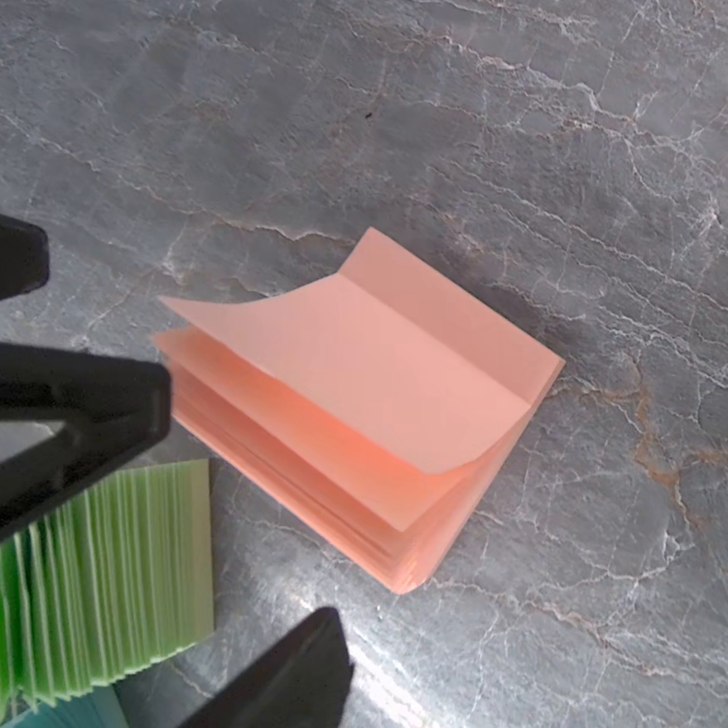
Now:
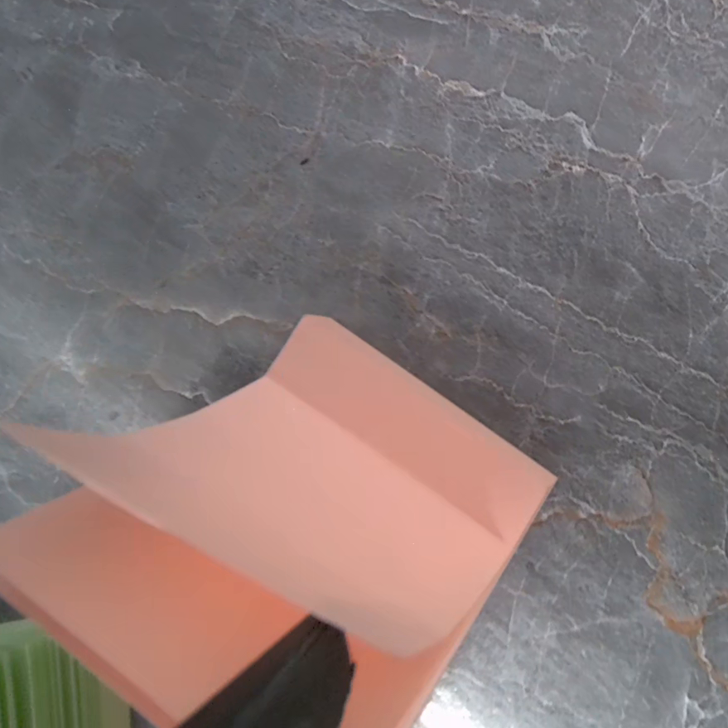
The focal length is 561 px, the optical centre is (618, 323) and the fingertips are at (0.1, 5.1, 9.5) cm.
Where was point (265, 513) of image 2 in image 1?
[340, 366]
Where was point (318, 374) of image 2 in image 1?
[378, 273]
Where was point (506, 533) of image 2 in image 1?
[526, 395]
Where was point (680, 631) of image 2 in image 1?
[661, 481]
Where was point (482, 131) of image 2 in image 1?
[511, 95]
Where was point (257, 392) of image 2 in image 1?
[332, 283]
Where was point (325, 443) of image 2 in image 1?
[384, 323]
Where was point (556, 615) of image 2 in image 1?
[562, 469]
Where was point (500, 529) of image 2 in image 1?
[522, 392]
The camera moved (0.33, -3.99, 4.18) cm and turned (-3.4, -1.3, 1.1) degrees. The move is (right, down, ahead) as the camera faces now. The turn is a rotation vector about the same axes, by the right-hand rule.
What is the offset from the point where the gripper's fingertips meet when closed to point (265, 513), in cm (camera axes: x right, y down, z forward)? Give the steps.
In image 1: (340, 366)
Lens distortion: small
Without the rotation = (340, 366) rotated by (3.4, 1.3, -1.1) degrees = (357, 337)
Shift in y = 337 - 513 = -176 px
Pixels from centre = 337 - 323 = 14 px
Depth = (focal length * move down - pixels from centre * move ahead) / shift = (561 * (-3.99) - 14 * 4.18) / (-176) = (-2238.39 - 58.52) / (-176) = -2296.91 / (-176) = 13.1 cm
Right of the camera ≈ -8.3 cm
Down from the camera ≈ 4.2 cm
From the fingertips = (right, down, depth) - fingertips = (-8.3, 4.2, 13.1) - (0.1, 5.1, 9.5) = (-8.4, -0.9, 3.6) cm
Would the fingertips close on that exact spot? no
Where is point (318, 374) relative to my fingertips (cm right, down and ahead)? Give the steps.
In image 1: (378, 273)
Lens distortion: small
Without the rotation = (378, 273) rotated by (3.4, 1.3, -1.1) degrees = (390, 244)
Shift in y = 244 - 374 = -130 px
Pixels from centre = 244 - 323 = -79 px
Depth = (focal length * move down - pixels from centre * move ahead) / shift = (561 * (-3.99) - (-79) * 4.18) / (-130) = (-2238.39 - (-330.22)) / (-130) = -1908.17 / (-130) = 14.7 cm
Right of the camera = (x - centre x) * depth / focal length = (318 - 618) * 14.7 / 561 = -7.9 cm
Down from the camera = (y - centre y) * depth / focal length = (374 - 323) * 14.7 / 561 = 1.3 cm
From the fingertips = (right, down, depth) - fingertips = (-7.9, 1.3, 14.7) - (0.1, 5.1, 9.5) = (-8.0, -3.8, 5.2) cm
Would the fingertips close on that exact spot? no
